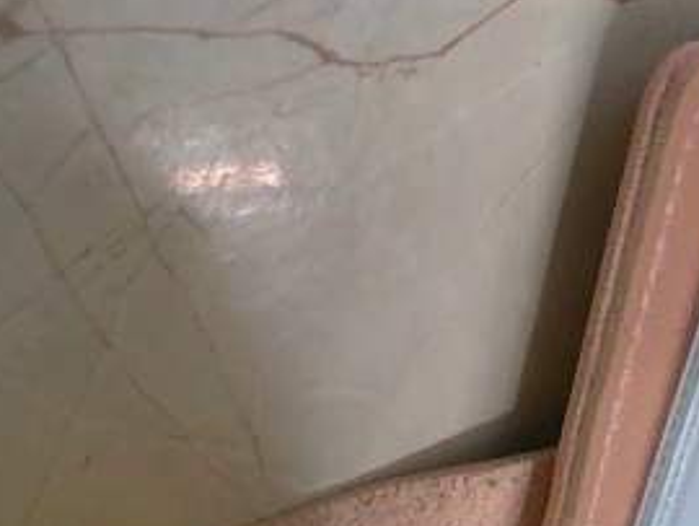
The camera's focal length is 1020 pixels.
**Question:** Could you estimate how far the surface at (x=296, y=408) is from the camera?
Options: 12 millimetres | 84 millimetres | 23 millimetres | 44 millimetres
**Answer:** 84 millimetres

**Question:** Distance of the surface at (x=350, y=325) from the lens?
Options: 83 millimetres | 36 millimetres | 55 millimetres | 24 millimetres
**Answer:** 83 millimetres

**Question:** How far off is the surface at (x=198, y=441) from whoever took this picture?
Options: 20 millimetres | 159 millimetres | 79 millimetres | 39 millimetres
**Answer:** 79 millimetres

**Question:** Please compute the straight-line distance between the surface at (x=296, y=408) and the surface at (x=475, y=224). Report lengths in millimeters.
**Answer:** 21 millimetres

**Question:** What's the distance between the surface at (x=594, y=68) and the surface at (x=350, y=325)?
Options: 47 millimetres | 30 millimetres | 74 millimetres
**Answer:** 30 millimetres

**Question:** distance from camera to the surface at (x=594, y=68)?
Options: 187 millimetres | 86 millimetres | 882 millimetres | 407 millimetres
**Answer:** 86 millimetres

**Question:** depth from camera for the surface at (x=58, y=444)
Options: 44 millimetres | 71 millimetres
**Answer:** 71 millimetres

